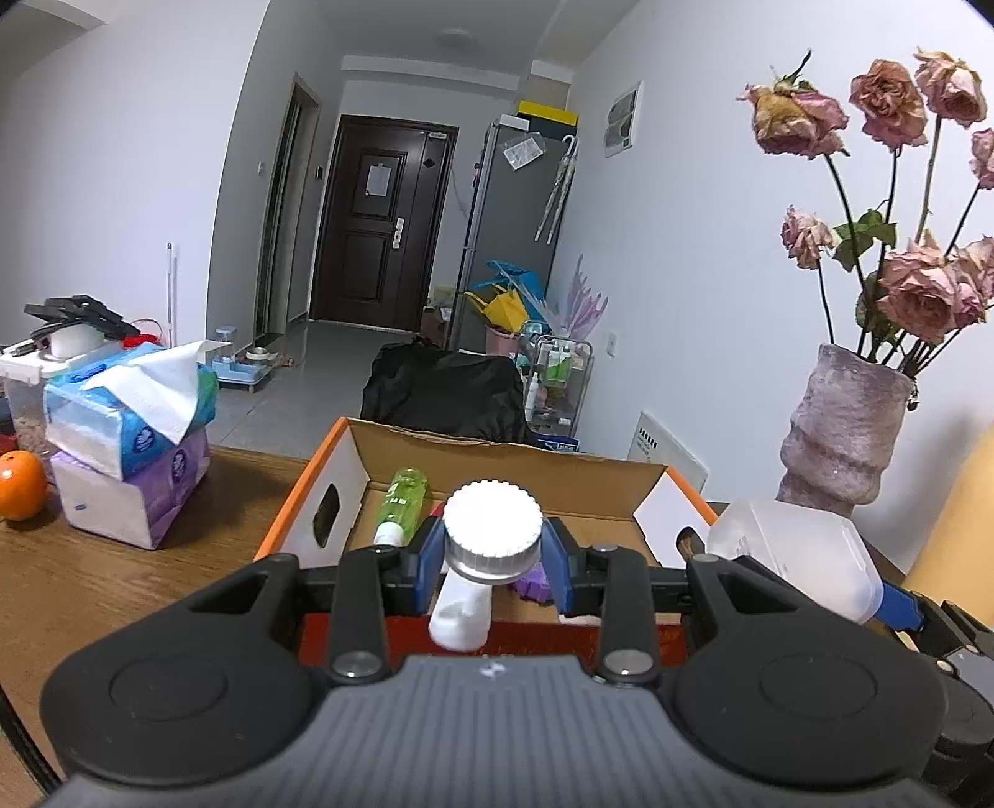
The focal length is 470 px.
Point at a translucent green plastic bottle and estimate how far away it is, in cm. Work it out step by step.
Location: (398, 517)
Edges: (382, 503), (421, 512)
Span in pixels = √((421 − 382)² + (512 − 503)²) = 40 px
True span ≈ 3.3 cm
Depth = focal length × true span ÷ span in pixels = 470 × 3.3 ÷ 40 = 38.8 cm
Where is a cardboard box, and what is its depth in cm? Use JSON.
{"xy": [595, 495], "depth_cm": 45.4}
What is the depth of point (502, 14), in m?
2.309
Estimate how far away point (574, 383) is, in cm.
190.5
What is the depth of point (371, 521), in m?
0.383
